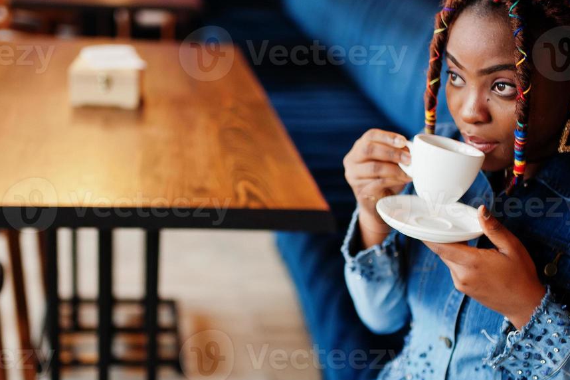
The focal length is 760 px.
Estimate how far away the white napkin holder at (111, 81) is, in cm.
173.8
